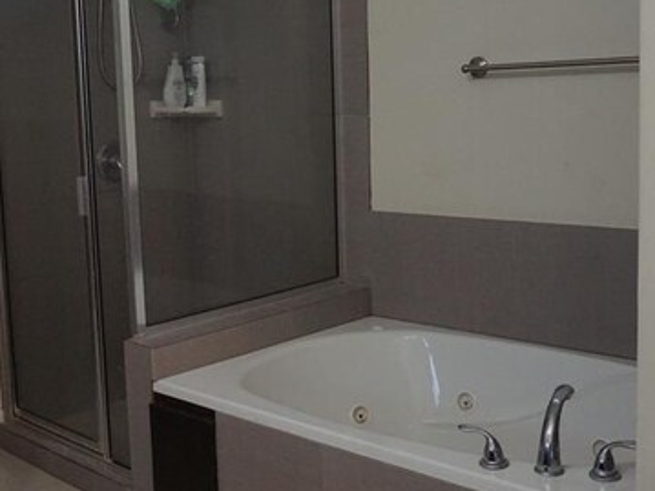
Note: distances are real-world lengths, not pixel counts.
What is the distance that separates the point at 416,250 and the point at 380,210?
8.1 inches

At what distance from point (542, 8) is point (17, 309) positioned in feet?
6.88

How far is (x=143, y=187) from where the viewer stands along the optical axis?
2861 mm

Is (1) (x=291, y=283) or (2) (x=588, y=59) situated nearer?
(2) (x=588, y=59)

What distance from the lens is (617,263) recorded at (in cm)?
272

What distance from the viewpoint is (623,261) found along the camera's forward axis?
2.71 meters

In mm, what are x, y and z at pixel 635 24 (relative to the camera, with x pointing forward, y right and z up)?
(2594, 849, 609)

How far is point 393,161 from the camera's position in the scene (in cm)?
323

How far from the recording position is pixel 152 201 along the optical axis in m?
2.91

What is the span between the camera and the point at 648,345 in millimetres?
1521

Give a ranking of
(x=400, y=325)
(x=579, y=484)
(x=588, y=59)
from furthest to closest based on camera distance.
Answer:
(x=400, y=325) > (x=588, y=59) > (x=579, y=484)

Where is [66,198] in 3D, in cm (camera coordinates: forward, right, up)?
(313, -88, 16)

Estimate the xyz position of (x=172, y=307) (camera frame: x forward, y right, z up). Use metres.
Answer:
(2.94, -0.49, -0.20)

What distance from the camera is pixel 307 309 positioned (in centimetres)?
314

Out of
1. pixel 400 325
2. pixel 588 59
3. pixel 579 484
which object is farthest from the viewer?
pixel 400 325

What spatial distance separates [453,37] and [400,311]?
953 mm

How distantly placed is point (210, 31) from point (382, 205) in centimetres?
84

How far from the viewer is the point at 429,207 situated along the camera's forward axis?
315 cm

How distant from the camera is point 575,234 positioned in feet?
9.20

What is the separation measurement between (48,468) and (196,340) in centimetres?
84

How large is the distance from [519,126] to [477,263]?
46 centimetres

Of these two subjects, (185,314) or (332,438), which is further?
(185,314)
